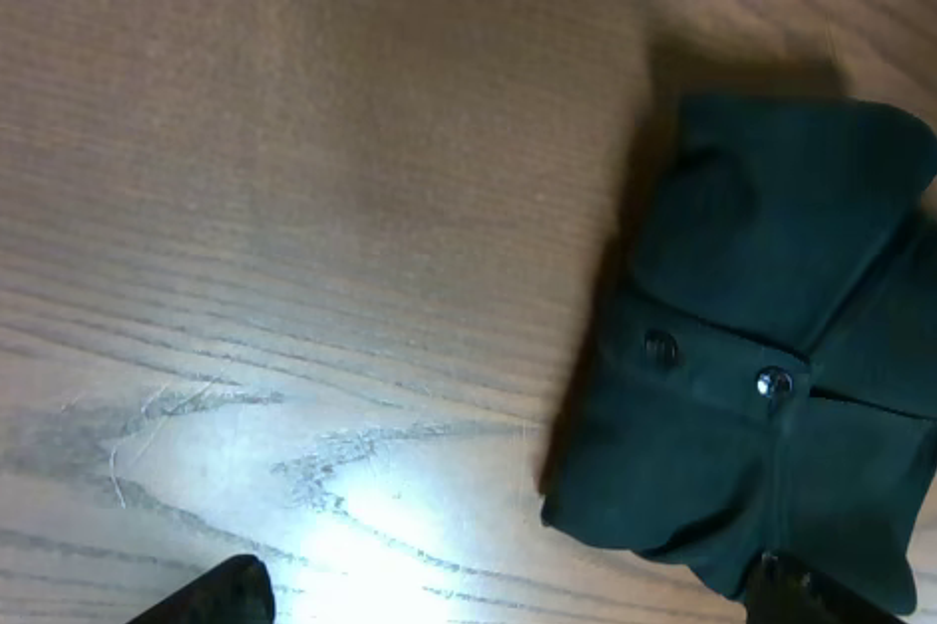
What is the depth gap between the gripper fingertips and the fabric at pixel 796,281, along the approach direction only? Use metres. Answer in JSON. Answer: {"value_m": 0.148}
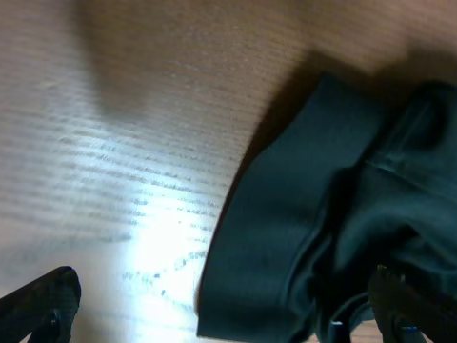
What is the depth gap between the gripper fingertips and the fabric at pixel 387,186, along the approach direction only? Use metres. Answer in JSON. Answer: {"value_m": 0.077}
